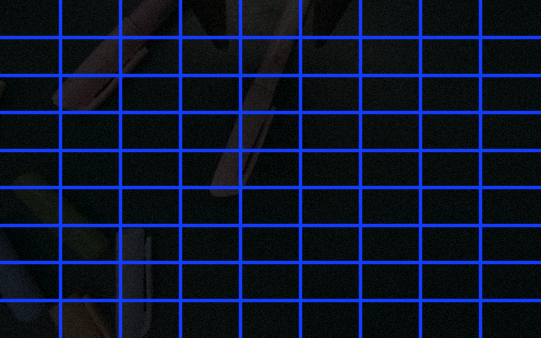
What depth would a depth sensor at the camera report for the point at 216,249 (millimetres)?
133 millimeters.
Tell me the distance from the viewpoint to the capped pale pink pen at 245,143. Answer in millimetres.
119 millimeters.
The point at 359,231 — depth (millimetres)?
131 millimeters.
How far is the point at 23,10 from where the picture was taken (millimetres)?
132 millimeters.
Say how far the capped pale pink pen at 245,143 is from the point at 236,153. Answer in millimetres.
7 millimeters.
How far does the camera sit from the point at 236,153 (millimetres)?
119 millimeters.
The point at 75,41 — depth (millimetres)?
132 millimeters.
